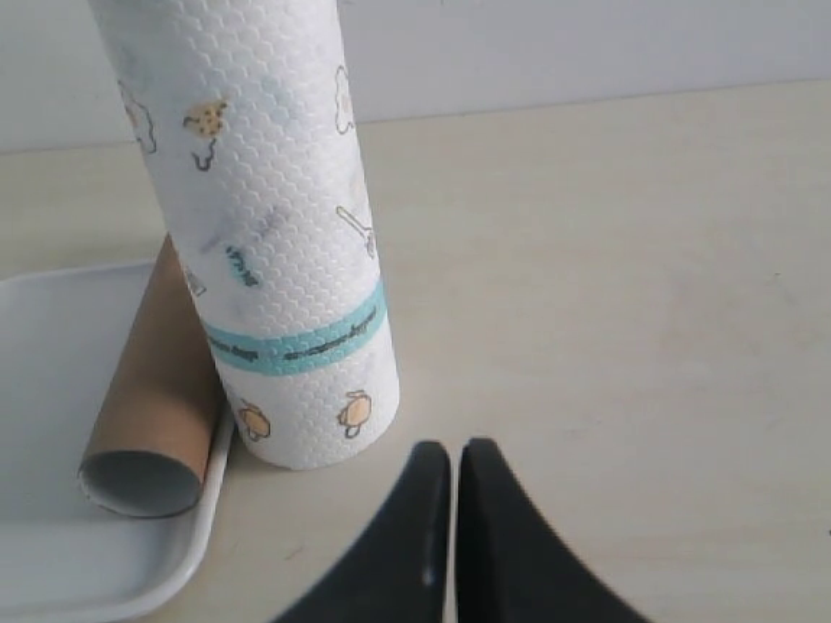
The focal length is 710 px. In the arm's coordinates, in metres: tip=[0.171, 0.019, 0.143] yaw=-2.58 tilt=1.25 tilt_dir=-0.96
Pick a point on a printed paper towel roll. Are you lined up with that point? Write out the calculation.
Printed paper towel roll: at (233, 70)
Spot straight below the gripper: below the picture
Offset right in the picture ≈ -0.070 m
Offset up in the picture ≈ 0.153 m
Picture right, in the arm's axes = (cos(yaw), sin(yaw)) = (cos(-2.58), sin(-2.58)) = (-0.846, -0.533)
Picture up, in the arm's axes = (-sin(yaw), cos(yaw)) = (0.533, -0.846)
Move = offset right × picture right + offset up × picture up = -0.070 × (-0.846, -0.533) + 0.153 × (0.533, -0.846) = (0.141, -0.092) m
New position = tip + move = (0.171, 0.019) + (0.141, -0.092) = (0.312, -0.073) m
Length of the move = √(0.141² + (-0.092)²) = 0.168 m
Lined up (within 0.02 m)? 0.168 ≥ 0.02, so no
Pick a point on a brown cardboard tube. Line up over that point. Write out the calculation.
Brown cardboard tube: at (142, 467)
Spot straight below the gripper: below the picture
Offset right in the picture ≈ -0.168 m
Offset up in the picture ≈ 0.140 m
Picture right, in the arm's axes = (cos(yaw), sin(yaw)) = (cos(-2.58), sin(-2.58)) = (-0.846, -0.533)
Picture up, in the arm's axes = (-sin(yaw), cos(yaw)) = (0.533, -0.846)
Move = offset right × picture right + offset up × picture up = -0.168 × (-0.846, -0.533) + 0.140 × (0.533, -0.846) = (0.217, -0.029) m
New position = tip + move = (0.171, 0.019) + (0.217, -0.029) = (0.388, -0.010) m
Length of the move = √(0.217² + (-0.029)²) = 0.219 m
Lined up to begin with (within 0.02 m)? 0.219 ≥ 0.02, so no
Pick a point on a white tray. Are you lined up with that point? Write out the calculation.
White tray: at (81, 565)
Spot straight below the gripper: below the picture
Offset right in the picture ≈ -0.184 m
Offset up in the picture ≈ 0.097 m
Picture right, in the arm's axes = (cos(yaw), sin(yaw)) = (cos(-2.58), sin(-2.58)) = (-0.846, -0.533)
Picture up, in the arm's axes = (-sin(yaw), cos(yaw)) = (0.533, -0.846)
Move = offset right × picture right + offset up × picture up = -0.184 × (-0.846, -0.533) + 0.097 × (0.533, -0.846) = (0.207, 0.016) m
New position = tip + move = (0.171, 0.019) + (0.207, 0.016) = (0.378, 0.035) m
Length of the move = √(0.207² + 0.016²) = 0.208 m
Lined up (within 0.02 m)? 0.208 ≥ 0.02, so no
